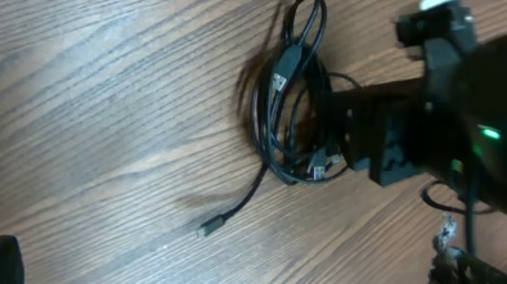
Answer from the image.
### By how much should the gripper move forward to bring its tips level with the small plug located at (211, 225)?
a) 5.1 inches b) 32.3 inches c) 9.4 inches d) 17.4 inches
c)

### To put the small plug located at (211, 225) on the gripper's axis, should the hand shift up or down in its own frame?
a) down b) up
a)

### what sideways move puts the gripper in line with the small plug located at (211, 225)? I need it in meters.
0.019 meters left.

